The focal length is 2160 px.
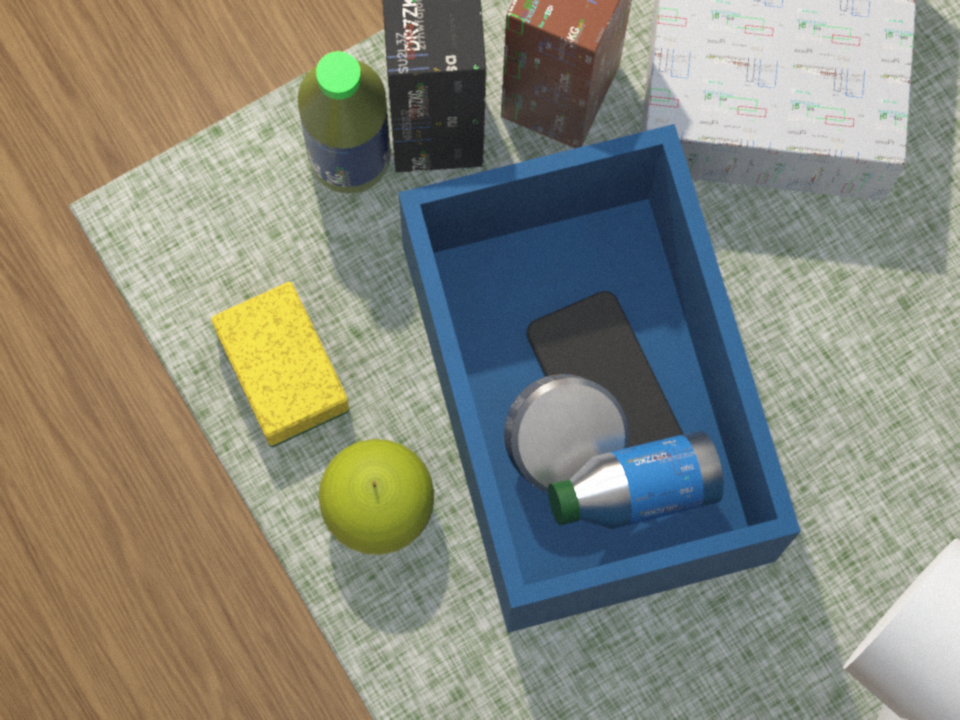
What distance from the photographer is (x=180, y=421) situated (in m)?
2.326

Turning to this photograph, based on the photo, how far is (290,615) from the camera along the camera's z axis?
227.4 cm

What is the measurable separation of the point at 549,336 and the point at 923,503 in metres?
0.298

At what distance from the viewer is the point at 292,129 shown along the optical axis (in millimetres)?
1642

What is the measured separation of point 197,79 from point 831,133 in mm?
1050

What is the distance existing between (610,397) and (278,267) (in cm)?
27.4

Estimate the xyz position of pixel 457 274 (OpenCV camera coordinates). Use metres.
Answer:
(-0.017, -0.064, 1.610)

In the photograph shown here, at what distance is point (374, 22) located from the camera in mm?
2449

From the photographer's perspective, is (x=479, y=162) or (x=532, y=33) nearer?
(x=532, y=33)

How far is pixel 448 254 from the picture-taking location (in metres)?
1.614

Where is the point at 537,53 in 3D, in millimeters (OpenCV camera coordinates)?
(40, -213, 1501)

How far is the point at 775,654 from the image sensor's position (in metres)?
1.542

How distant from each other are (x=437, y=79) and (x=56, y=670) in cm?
103.1

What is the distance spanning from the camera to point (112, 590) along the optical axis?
2278mm

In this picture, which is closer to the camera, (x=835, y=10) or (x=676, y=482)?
(x=676, y=482)

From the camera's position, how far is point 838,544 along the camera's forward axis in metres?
1.563
